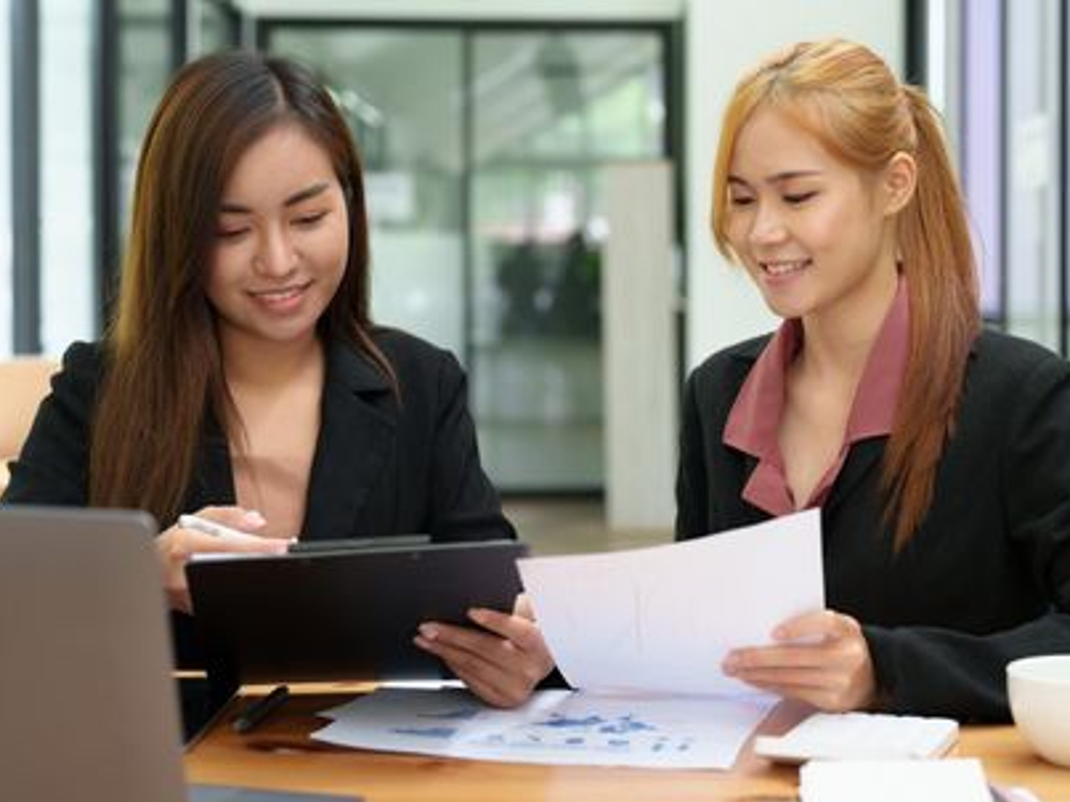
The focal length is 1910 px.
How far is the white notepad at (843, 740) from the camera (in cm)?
151.2
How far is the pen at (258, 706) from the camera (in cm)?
170.3
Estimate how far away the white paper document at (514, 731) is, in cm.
164.3
